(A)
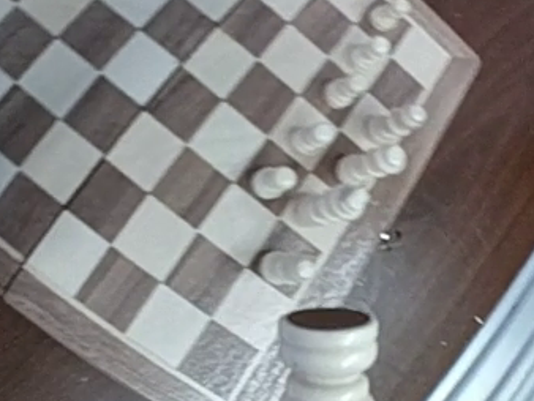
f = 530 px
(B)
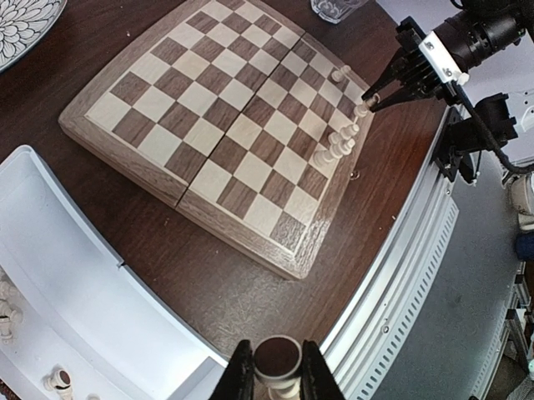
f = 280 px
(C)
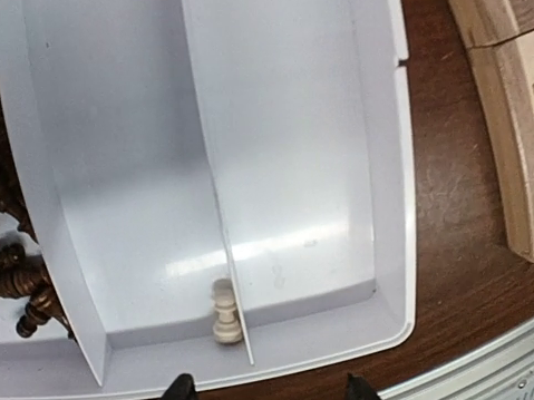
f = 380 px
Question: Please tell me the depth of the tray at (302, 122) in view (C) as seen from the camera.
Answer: ~175 millimeters

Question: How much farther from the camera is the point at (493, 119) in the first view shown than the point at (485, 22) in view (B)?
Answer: 184 millimeters

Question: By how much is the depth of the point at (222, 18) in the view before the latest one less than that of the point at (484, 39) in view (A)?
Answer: 85 millimeters

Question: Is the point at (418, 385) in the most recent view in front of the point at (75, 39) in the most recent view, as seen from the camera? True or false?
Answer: False

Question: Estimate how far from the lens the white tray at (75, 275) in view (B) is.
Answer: ~201 millimeters

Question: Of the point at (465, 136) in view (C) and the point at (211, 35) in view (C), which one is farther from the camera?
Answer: The point at (465, 136) in view (C)

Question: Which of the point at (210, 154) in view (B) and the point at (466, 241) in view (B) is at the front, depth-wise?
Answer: The point at (210, 154) in view (B)

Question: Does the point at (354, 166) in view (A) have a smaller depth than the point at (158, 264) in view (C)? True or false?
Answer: False

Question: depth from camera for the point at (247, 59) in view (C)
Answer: ~163 millimeters

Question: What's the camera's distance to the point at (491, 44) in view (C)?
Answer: ~161 millimeters

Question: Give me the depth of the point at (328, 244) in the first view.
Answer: ~279 millimeters

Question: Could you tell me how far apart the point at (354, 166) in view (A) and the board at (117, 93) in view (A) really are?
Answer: ~126 millimeters

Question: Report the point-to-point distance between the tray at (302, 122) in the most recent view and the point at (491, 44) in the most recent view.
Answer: ~111 millimeters

